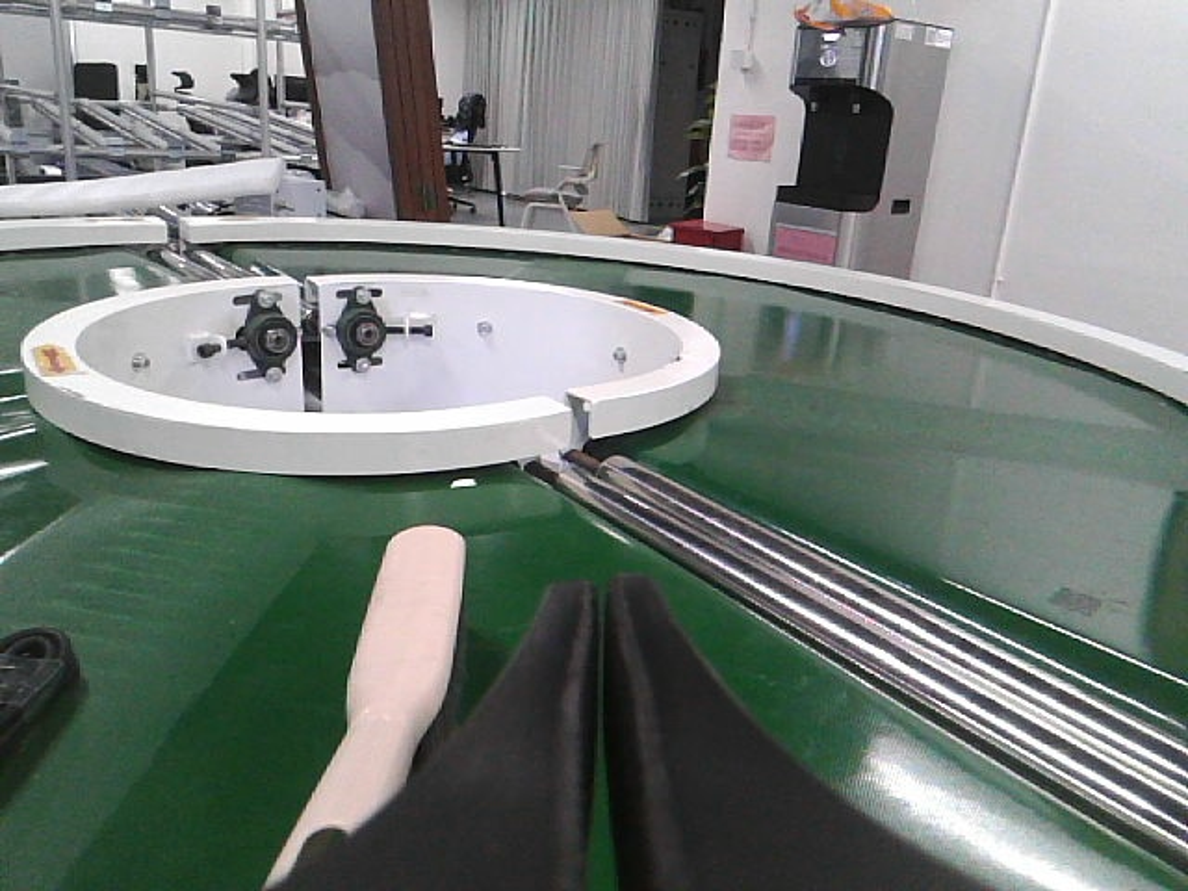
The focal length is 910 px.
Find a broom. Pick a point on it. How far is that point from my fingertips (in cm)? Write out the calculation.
Where the fingertips would meet: at (597, 640), depth ≈ 12.0 cm
Broom: at (398, 650), depth ≈ 34.3 cm
Ahead = object depth - fingertip depth = 34.3 - 12.0 = 22.3 cm
Right of the fingertips ≈ -7.5 cm
Down from the fingertips ≈ 5.9 cm
Distance = √(ahead² + right² + down²) = √(22.3² + (-7.5)² + 5.9²) = 24.3 cm
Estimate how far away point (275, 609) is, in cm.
47.1
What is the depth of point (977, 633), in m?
0.497
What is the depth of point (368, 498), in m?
0.603
